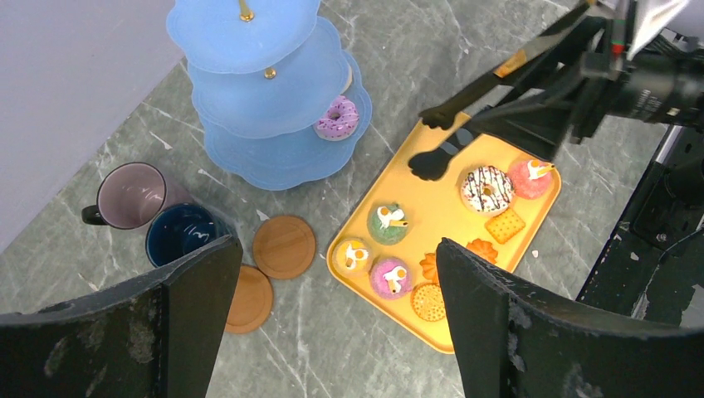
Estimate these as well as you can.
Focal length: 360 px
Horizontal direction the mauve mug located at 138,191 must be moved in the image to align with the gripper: right.
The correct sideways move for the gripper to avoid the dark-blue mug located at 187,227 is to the right.
